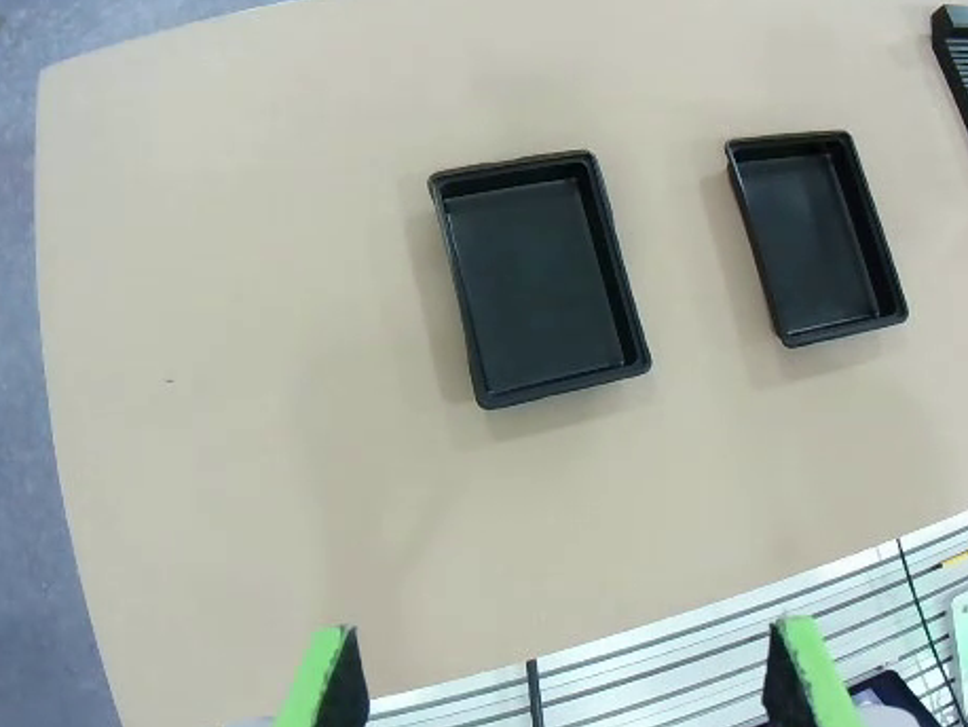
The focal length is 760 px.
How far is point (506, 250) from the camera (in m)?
0.60
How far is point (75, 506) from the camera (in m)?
0.51
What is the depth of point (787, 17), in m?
0.69
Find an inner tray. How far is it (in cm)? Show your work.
Pixel: (537, 269)
Endpoints: (511, 162), (566, 390)
Apparent size = sqrt((566 - 511)^2 + (390 - 162)^2) = 235 px
Real size ≈ 18.9 cm
Distance from the camera = focal length * real size / apparent size = 760 * 18.9 / 235 = 61.1 cm
